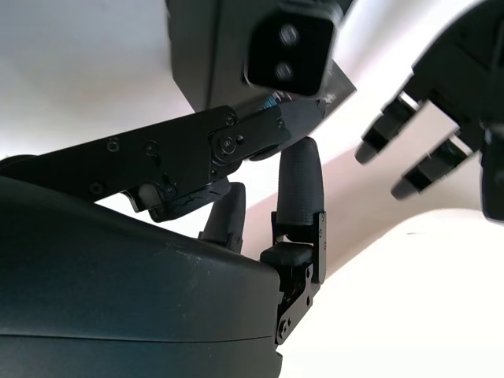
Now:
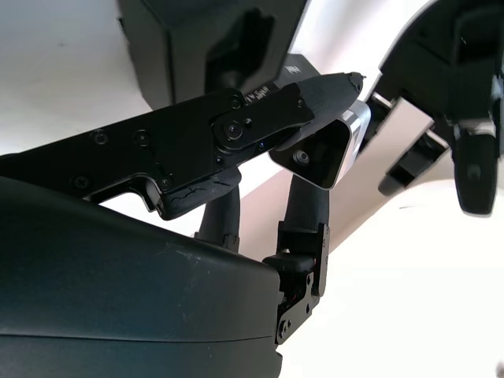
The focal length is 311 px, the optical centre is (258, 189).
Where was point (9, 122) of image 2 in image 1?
[30, 73]
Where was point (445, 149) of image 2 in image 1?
[467, 156]
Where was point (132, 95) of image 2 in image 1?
[157, 66]
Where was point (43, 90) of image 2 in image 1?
[70, 42]
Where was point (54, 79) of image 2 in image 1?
[82, 33]
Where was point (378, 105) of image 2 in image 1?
[403, 106]
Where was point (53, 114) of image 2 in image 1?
[75, 72]
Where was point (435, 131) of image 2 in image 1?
[460, 136]
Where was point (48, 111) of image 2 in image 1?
[71, 68]
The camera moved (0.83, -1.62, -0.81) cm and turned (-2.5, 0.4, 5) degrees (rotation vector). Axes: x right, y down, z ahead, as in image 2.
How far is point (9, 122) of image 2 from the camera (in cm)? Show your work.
Same point in image 1: (30, 73)
Lens distortion: small
With the camera's turn undone = (30, 73) rotated by (2.5, -0.4, -5) degrees = (13, 78)
Disparity in y = 78 − 122 = -44 px
Pixels from centre = 78 − 189 = -111 px
Depth = (focal length × move down − pixels from centre × move ahead) ÷ disparity = (311 × (-1.62) − (-111) × (-0.81)) ÷ (-44) = (-503.82 − 89.91) ÷ (-44) = -593.73 ÷ (-44) = 13.5 cm
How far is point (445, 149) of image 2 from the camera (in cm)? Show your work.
Same point in image 1: (467, 156)
Lens distortion: small
With the camera's turn undone = (467, 156) rotated by (2.5, -0.4, -5) degrees = (461, 124)
Disparity in y = 124 − 149 = -25 px
Pixels from centre = 124 − 189 = -65 px
Depth = (focal length × move down − pixels from centre × move ahead) ÷ disparity = (311 × (-1.62) − (-65) × (-0.81)) ÷ (-25) = (-503.82 − 52.65) ÷ (-25) = -556.47 ÷ (-25) = 22.3 cm
